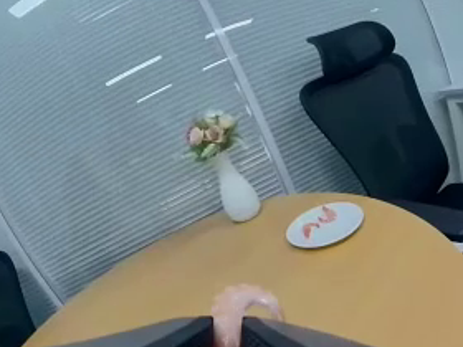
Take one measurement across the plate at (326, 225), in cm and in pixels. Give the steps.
Actual span ≈ 15.9 cm
Edge pixels: (286, 238), (363, 212)
Apparent span = √((363 - 286)² + (238 - 212)²) = 81 px
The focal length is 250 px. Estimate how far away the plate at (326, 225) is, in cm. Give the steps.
Depth = focal length × actual span / apparent span = 250 × 15.9 / 81 = 49.1 cm
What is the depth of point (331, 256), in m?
0.39
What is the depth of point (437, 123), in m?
1.03
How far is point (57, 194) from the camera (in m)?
0.87
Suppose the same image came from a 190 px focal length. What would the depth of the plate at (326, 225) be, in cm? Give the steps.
Depth = focal length × actual span / apparent span = 190 × 15.9 / 81 = 37.3 cm
